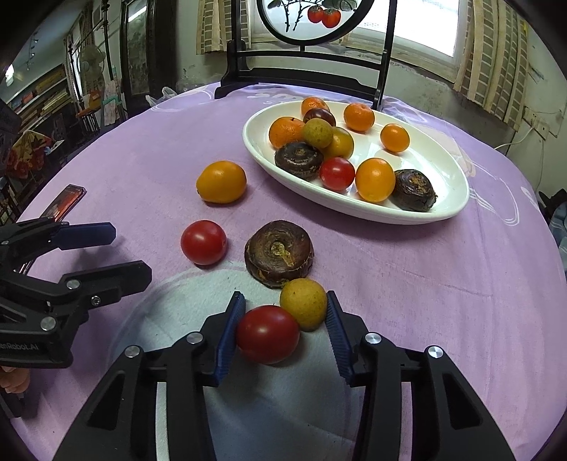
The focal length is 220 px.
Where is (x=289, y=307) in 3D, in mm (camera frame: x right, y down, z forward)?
(2, 33, 107)

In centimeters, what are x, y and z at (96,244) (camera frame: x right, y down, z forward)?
(-15.2, 0.2, 12.8)

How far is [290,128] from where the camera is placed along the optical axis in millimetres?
197

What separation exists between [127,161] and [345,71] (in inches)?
39.58

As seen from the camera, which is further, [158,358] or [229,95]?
[229,95]

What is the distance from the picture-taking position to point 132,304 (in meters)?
0.120

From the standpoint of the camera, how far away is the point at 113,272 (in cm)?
8.5

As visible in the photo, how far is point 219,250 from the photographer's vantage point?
0.442ft

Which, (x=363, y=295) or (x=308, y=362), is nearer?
(x=308, y=362)

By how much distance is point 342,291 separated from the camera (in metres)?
0.133

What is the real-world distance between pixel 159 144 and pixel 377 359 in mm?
337

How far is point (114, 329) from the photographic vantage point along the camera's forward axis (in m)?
0.107

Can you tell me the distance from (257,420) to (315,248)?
0.384 ft

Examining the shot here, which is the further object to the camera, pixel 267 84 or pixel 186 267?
pixel 267 84

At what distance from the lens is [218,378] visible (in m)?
0.065

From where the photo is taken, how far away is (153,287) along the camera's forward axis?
13.0 cm

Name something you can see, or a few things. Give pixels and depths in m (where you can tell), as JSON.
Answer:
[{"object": "yellow-green fruit", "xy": [304, 307], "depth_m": 0.105}, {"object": "red tomato", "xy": [267, 334], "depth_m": 0.091}, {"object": "orange fruit", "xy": [221, 181], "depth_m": 0.161}, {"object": "brown water chestnut", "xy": [278, 252]}, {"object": "dark wooden stand", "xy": [301, 76], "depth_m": 0.371}]

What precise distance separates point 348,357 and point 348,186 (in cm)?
13.6
